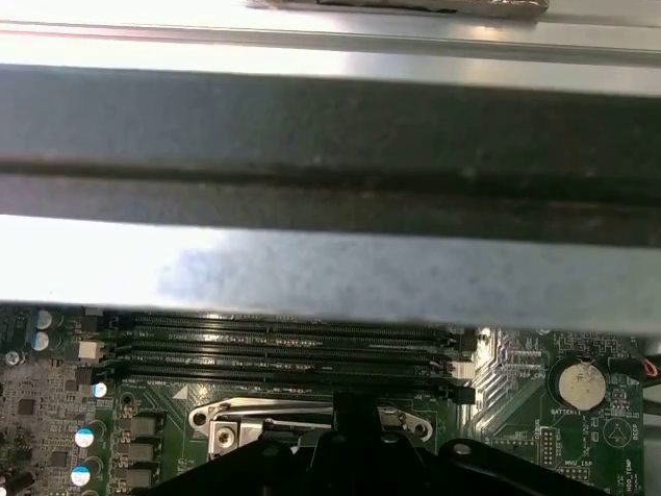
> Can you tell me whether the surface at [133, 373] or the surface at [433, 479] is closer to the camera? Format: JSON
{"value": "surface at [433, 479]"}
> depth of the surface at [482, 172]
In centimetres, please. Format: JSON
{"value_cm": 3.2}
> Tell me: the surface at [624, 254] or the surface at [463, 21], which is nearer the camera? Format: JSON
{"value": "surface at [624, 254]"}
> Looking at this photo, what's the depth of the surface at [97, 75]? In centimetres, please. Format: JSON
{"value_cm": 3.2}
> Say whether the surface at [20, 51] is located less than 10 cm from the camera that shot this. Format: JSON
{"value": false}
